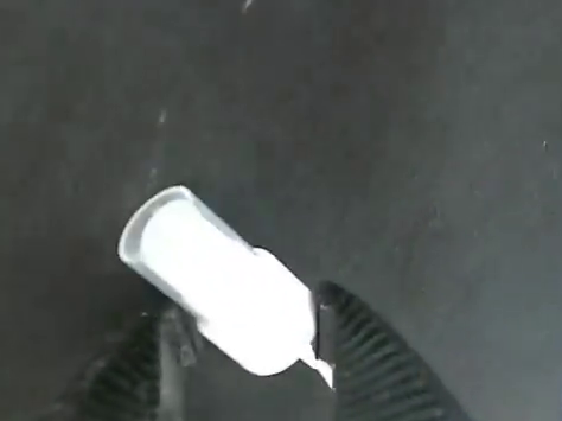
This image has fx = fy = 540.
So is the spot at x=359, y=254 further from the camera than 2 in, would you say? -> Yes
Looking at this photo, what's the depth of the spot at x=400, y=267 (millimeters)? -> 149
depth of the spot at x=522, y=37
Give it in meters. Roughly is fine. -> 0.14
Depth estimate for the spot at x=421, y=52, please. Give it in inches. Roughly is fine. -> 5
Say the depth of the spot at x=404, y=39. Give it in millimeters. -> 123
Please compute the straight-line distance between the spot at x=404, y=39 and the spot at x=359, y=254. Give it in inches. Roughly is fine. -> 2
